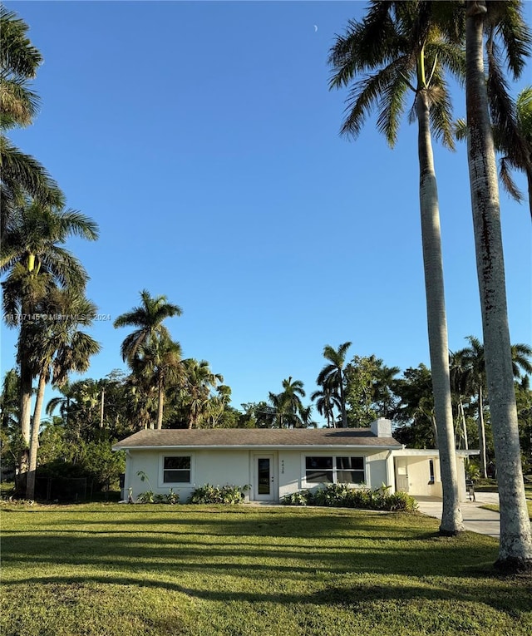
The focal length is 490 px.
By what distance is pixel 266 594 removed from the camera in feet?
21.6

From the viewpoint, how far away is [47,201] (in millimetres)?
17484

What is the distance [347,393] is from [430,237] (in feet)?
113

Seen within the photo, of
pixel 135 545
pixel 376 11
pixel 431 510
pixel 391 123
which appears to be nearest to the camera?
pixel 135 545

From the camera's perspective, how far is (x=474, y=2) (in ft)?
30.7

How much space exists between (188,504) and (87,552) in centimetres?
1049

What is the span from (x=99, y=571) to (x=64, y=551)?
2.56 m

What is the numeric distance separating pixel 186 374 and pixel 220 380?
592 inches

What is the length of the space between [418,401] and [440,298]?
128ft

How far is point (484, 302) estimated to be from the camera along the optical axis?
839cm

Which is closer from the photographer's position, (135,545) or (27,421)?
(135,545)

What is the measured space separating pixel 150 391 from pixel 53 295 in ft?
39.5

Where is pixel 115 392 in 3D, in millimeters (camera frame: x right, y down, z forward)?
(-16097, 8026, 52406)

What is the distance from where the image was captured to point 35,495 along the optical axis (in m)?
23.0

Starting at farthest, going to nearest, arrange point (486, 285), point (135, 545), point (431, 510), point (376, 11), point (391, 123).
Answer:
point (431, 510) > point (391, 123) > point (376, 11) > point (135, 545) > point (486, 285)

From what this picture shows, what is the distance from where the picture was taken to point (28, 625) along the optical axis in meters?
5.08

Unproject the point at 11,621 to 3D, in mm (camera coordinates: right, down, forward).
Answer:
(-2710, 3227, 5195)

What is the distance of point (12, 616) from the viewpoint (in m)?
5.32

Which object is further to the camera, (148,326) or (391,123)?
(148,326)

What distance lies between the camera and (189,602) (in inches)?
241

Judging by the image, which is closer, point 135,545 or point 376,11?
point 135,545

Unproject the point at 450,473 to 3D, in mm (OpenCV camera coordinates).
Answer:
(4390, 3689, 11594)

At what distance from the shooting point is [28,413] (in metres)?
23.0
